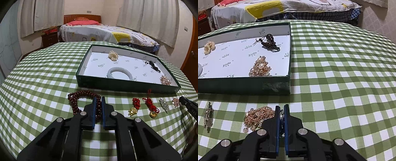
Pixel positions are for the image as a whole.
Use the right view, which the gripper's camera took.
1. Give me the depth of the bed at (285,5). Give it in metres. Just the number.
0.569
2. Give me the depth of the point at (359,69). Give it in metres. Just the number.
0.199
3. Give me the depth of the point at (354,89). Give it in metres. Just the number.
0.163
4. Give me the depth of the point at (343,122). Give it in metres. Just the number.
0.125
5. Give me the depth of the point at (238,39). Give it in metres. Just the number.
0.294
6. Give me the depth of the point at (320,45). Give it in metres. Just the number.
0.261
